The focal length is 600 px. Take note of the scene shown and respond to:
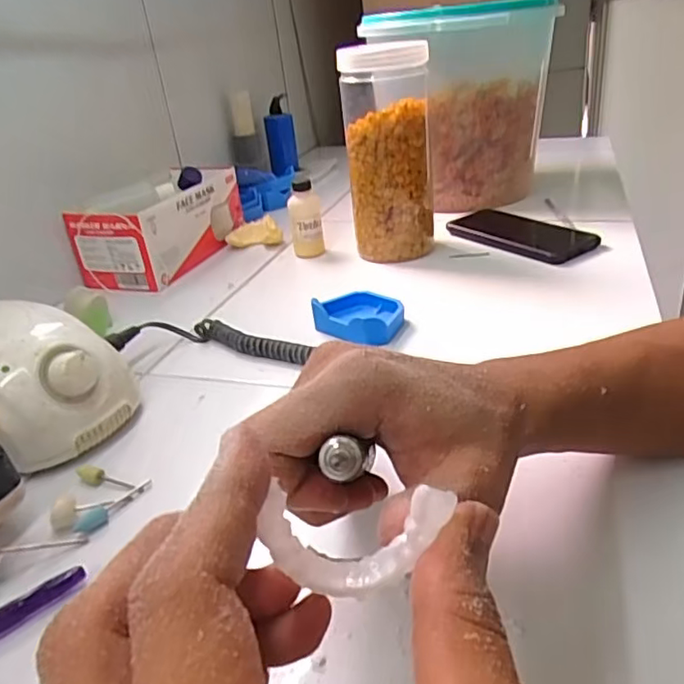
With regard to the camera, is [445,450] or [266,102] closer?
[445,450]

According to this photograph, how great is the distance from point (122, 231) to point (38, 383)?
0.28 metres

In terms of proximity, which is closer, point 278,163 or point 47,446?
point 47,446

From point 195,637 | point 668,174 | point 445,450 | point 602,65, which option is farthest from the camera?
point 602,65

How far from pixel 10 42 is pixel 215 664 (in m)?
0.82

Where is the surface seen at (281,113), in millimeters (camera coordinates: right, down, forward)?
(-103, -389, 1020)

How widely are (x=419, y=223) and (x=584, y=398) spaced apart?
0.39m

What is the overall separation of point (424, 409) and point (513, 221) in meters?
0.55

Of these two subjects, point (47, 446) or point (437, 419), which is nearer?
point (437, 419)

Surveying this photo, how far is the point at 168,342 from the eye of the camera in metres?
0.54

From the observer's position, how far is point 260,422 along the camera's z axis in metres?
0.21

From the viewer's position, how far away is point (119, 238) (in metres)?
0.63

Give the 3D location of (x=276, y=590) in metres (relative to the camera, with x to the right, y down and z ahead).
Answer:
(-0.018, 0.067, 0.160)

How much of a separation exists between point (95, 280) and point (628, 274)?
0.56 metres

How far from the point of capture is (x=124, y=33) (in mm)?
728

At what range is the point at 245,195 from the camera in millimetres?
866

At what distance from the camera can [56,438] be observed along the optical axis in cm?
38.0

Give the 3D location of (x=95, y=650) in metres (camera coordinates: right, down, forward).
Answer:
(-0.050, 0.062, 0.120)

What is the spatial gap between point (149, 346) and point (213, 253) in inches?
9.35

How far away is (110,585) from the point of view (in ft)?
0.43

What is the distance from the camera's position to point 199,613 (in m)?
0.11

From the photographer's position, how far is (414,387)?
22.5 centimetres

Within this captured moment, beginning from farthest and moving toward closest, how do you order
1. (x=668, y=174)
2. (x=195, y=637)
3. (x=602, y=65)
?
(x=602, y=65), (x=668, y=174), (x=195, y=637)
